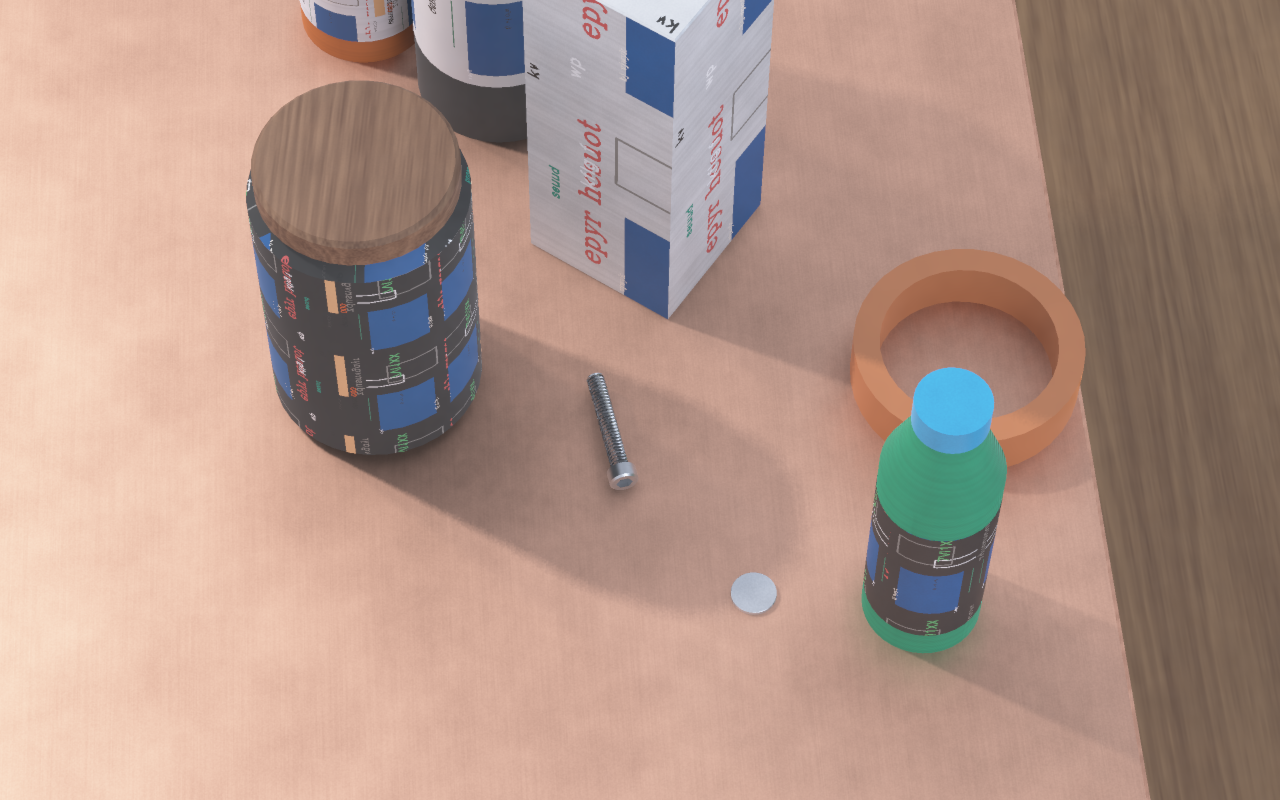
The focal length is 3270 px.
measured distance the bottle at pixel (935, 516) to the coin at pixel (753, 593)	0.13m
estimated 3D distance, the bolt at pixel (611, 435) to point (235, 657)	0.18m
farthest of the bottle at pixel (935, 516) and point (1235, 491)	Point (1235, 491)
farther item, point (1206, 657) vs point (235, 657)	Point (1206, 657)
camera range to the bolt at pixel (611, 435)	1.38m
camera-to-coin at pixel (753, 593) distance	1.34m
true distance point (456, 363) to point (1235, 491)	1.22m
